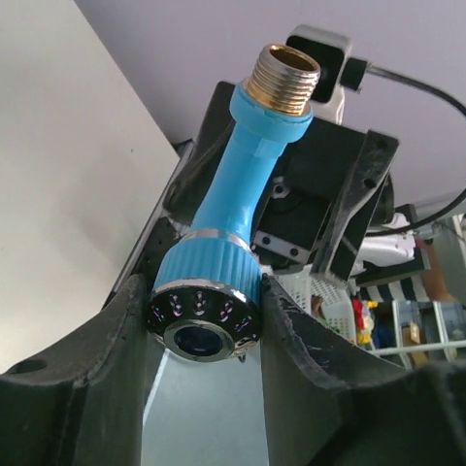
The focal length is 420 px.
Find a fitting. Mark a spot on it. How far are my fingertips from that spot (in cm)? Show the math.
Where the fingertips would meet: pixel (206, 284), depth ≈ 14.9 cm
Fitting: pixel (204, 319), depth ≈ 12.8 cm
Forward = object depth - fingertip depth = 12.8 - 14.9 = -2.1 cm
Right of the fingertips ≈ 0.0 cm
Down from the fingertips ≈ 0.8 cm
Total distance = sqrt(forward^2 + right^2 + down^2) = sqrt((-2.1)^2 + 0.0^2 + 0.8^2) = 2.2 cm
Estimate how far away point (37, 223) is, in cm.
46.4
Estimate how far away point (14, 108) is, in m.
0.475
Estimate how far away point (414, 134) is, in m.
0.706
